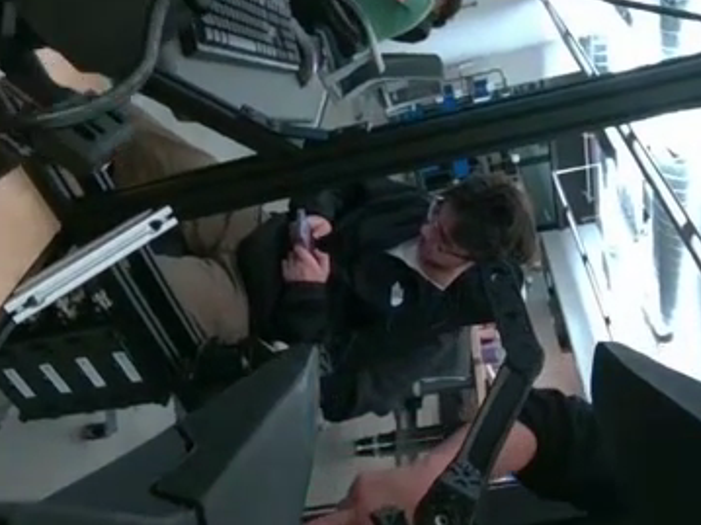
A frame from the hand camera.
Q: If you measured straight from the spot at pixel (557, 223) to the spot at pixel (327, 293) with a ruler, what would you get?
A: The vector from the spot at pixel (557, 223) to the spot at pixel (327, 293) has a length of 11.1 ft.
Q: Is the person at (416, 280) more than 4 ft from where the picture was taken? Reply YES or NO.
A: YES
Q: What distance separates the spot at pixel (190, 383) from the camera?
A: In camera coordinates, the spot at pixel (190, 383) has a depth of 2.4 ft.
